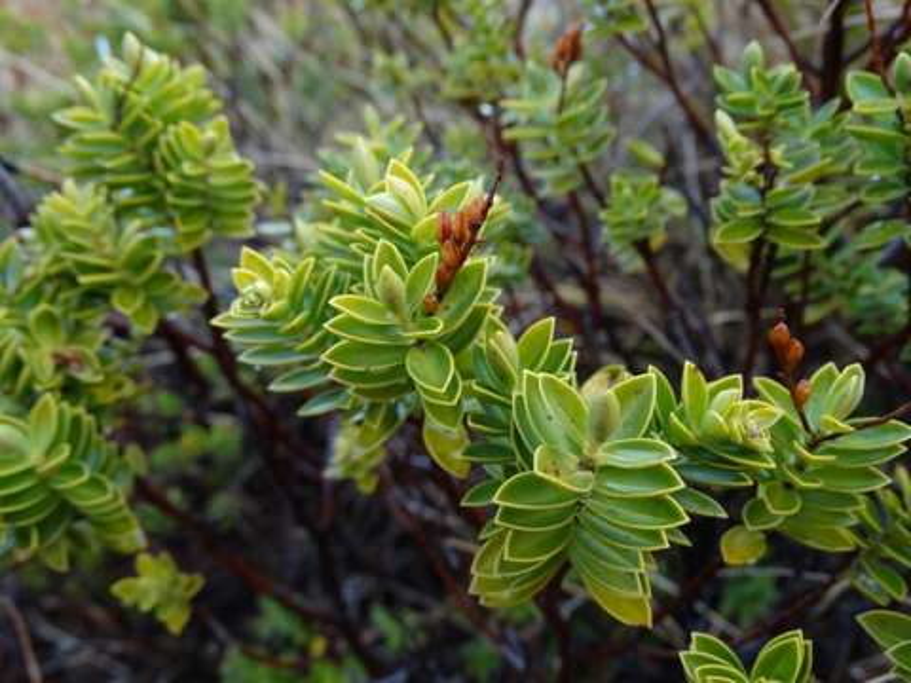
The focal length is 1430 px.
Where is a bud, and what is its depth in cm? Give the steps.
Pixel: (391, 293)
Edges: (384, 266), (403, 319)
Size in the image = √((403 - 384)² + (319 - 266)²) = 56 px
True size ≈ 1.1 cm
Depth = focal length · true size / size in the image = 1430 · 1.1 / 56 = 28.1 cm
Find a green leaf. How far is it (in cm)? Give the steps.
Pixel: (638, 480)
Edges: (596, 480), (682, 480)
Size in the image = 682 - 596 = 86 px
True size ≈ 1.6 cm
Depth = focal length · true size / size in the image = 1430 · 1.6 / 86 = 26.6 cm
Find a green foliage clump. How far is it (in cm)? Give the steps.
Pixel: (160, 148)
Edges: (97, 76), (238, 236)
Size in the image = √((238 - 97)² + (236 - 76)²) = 213 px
True size ≈ 5.4 cm
Depth = focal length · true size / size in the image = 1430 · 5.4 / 213 = 36.3 cm
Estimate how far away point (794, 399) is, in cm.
28.6
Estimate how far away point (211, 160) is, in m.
0.359
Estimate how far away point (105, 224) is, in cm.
36.2
